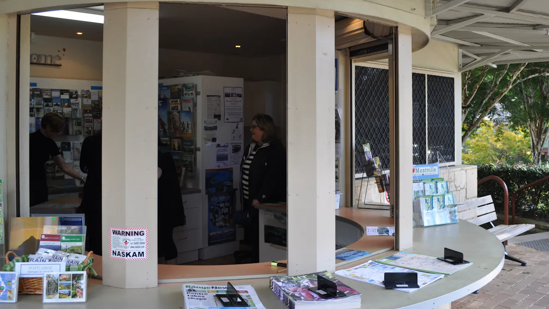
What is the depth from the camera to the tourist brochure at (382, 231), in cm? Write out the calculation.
Opposite edges: (365, 230), (394, 231)
Physical size across the view: about 23.9 cm
Size in pixels = sqrt((394 - 365)^2 + (231 - 230)^2) = 29 px
Focal length: about 520 px
Depth = focal length * physical size / size in pixels = 520 * 23.9 / 29 = 428.6 cm
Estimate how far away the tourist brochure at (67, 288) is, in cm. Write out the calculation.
Opposite edges: (42, 286), (86, 286)
Physical size across the view: about 22.9 cm
Size in pixels = 86 - 42 = 44 px
Depth = focal length * physical size / size in pixels = 520 * 22.9 / 44 = 270.6 cm
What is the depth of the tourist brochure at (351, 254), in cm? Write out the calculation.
Opposite edges: (336, 255), (371, 255)
Physical size across the view: about 24.9 cm
Size in pixels = 371 - 336 = 35 px
Depth = focal length * physical size / size in pixels = 520 * 24.9 / 35 = 369.9 cm
